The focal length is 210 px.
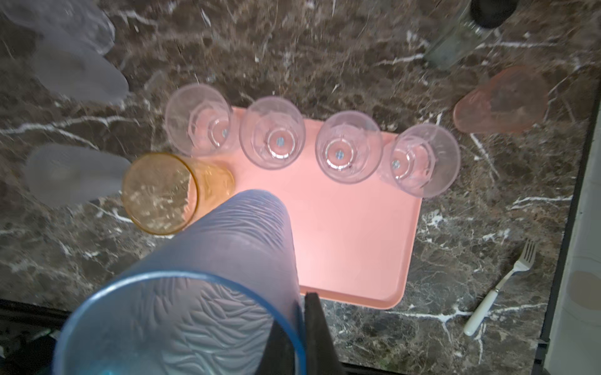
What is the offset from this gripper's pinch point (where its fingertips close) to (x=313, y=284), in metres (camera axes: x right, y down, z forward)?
(0.024, 0.109, 0.268)

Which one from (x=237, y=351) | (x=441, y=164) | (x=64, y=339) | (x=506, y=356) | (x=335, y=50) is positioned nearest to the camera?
(x=64, y=339)

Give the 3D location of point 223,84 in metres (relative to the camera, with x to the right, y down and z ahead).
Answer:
(-0.128, -0.158, 0.351)

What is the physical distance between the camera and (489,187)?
1.130 feet

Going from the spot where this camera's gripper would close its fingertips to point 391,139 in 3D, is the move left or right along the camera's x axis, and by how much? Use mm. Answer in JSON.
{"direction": "right", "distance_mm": 146}

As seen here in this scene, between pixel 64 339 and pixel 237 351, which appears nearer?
pixel 64 339

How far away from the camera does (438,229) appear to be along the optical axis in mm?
352

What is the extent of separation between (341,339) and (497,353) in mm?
268

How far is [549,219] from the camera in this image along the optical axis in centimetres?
34.3

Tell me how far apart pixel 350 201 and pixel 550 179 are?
0.323m

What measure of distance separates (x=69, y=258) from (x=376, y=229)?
550mm

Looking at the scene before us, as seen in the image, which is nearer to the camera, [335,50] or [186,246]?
[186,246]

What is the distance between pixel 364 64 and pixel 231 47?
0.219 meters

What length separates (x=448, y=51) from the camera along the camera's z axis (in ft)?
0.964

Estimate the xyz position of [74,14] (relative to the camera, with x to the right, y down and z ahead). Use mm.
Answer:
(-376, -268, 351)

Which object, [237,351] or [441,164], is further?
[441,164]

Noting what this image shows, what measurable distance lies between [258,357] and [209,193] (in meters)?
0.181

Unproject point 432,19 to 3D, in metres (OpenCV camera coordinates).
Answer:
(0.207, -0.246, 0.331)

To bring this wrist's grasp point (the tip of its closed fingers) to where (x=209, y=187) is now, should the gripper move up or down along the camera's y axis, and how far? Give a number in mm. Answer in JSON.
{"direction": "up", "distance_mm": 48}

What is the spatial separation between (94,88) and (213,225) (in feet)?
1.178

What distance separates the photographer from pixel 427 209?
0.351 metres

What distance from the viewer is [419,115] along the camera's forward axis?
0.342 metres

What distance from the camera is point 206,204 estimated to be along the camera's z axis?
0.791 feet

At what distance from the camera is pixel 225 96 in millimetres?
352

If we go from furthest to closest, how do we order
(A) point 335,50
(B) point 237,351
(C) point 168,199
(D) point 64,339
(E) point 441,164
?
(A) point 335,50
(E) point 441,164
(C) point 168,199
(B) point 237,351
(D) point 64,339

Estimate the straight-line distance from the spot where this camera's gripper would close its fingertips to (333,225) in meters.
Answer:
0.267

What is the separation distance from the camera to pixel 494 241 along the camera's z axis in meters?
0.349
